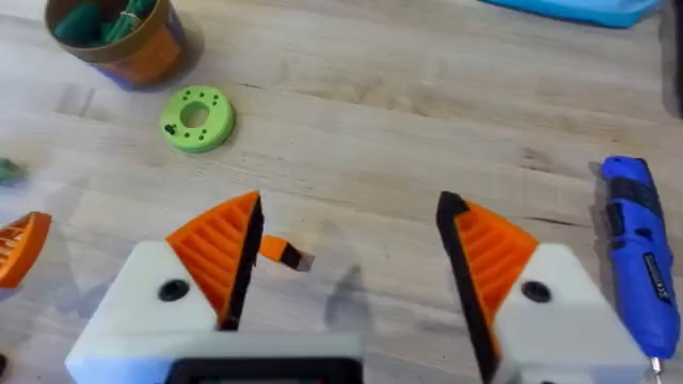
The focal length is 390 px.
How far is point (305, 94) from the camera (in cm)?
51.0
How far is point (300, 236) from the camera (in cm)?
45.0
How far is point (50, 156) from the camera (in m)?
0.503
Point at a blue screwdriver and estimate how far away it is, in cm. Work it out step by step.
Pixel: (640, 256)
Edge pixels: (628, 157), (651, 358)
Size in the image = √((651 − 628)² + (358 − 157)²) = 202 px
True size ≈ 20.0 cm
Distance from the camera = focal length × true size / size in the image = 390 × 20.0 / 202 = 38.6 cm
